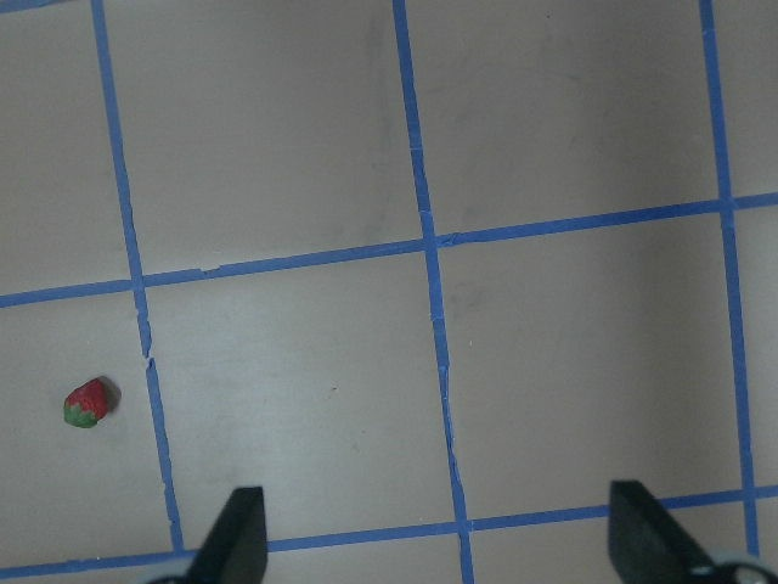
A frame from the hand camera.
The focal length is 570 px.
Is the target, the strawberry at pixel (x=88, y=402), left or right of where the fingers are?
That's left.
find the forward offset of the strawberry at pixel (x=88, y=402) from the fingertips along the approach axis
Around 28.4 cm forward.
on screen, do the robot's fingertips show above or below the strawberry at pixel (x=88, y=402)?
The robot's fingertips appear below the strawberry at pixel (x=88, y=402) in the picture.
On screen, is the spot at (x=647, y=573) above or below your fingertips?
The spot at (x=647, y=573) appears below the fingertips in the shot.
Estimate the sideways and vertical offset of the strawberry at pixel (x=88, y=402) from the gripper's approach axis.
Go 25.8 cm left and 5.9 cm down.
